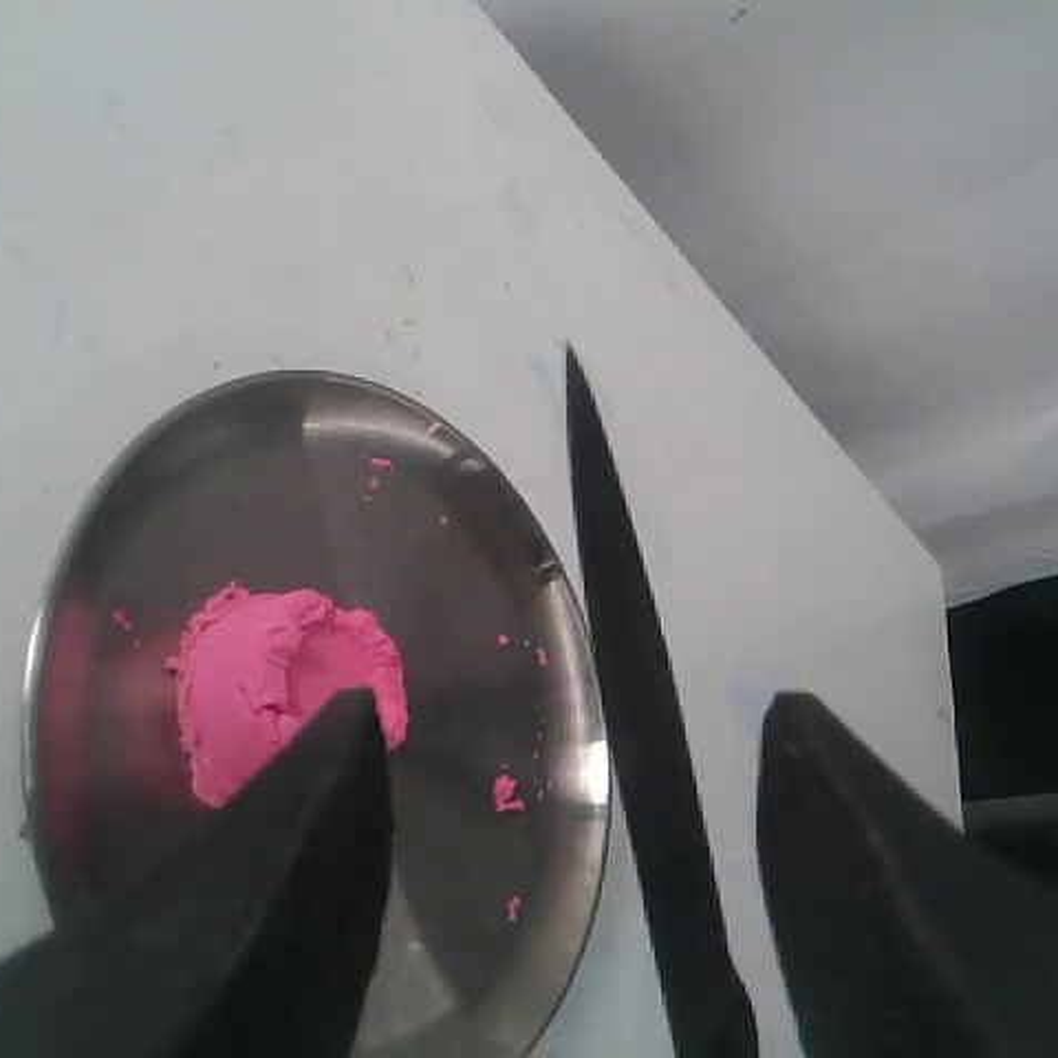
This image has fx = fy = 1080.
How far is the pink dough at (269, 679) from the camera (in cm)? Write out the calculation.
Physical span ≈ 6.9 cm
Edge pixels: (176, 711), (390, 640)
Span in the image = √((390 - 176)² + (711 - 640)²) = 225 px
Depth = focal length · physical span / span in the image = 1080 · 6.9 / 225 = 33.1 cm
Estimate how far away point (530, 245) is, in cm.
59.1
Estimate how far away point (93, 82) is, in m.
0.384
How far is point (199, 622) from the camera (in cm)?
34.6
